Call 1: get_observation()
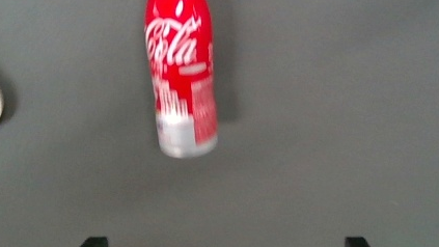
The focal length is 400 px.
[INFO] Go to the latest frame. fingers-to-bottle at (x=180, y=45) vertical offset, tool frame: 3 in up
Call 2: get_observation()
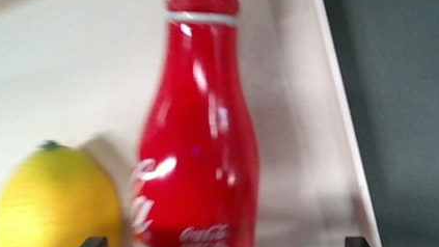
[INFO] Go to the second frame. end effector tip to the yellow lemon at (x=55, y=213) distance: 3 in
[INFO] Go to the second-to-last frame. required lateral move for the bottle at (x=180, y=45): Left
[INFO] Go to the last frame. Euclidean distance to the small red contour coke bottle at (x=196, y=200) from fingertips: 1 in
